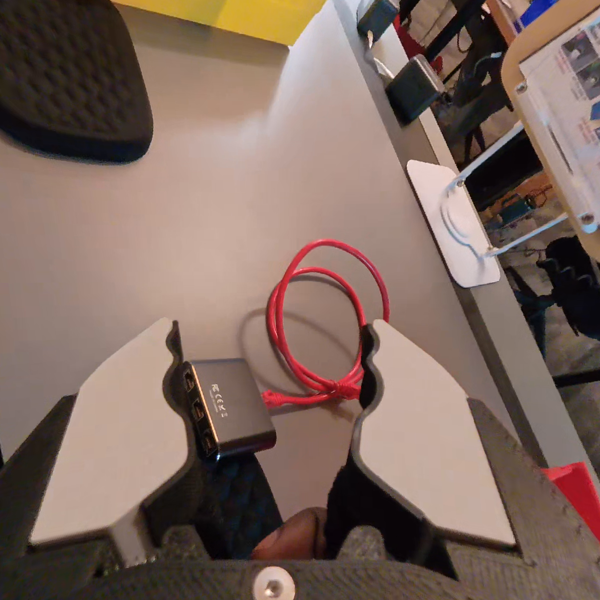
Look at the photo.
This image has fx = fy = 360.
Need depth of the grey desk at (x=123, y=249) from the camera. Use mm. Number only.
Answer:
281
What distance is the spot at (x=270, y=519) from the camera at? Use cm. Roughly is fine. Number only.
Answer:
24
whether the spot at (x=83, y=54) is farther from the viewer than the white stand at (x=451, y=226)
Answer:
no
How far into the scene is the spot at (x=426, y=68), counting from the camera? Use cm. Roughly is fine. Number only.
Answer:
66
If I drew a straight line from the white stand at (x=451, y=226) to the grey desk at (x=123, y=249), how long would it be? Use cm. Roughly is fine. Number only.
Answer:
52
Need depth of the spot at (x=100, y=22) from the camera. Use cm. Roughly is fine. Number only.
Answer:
34
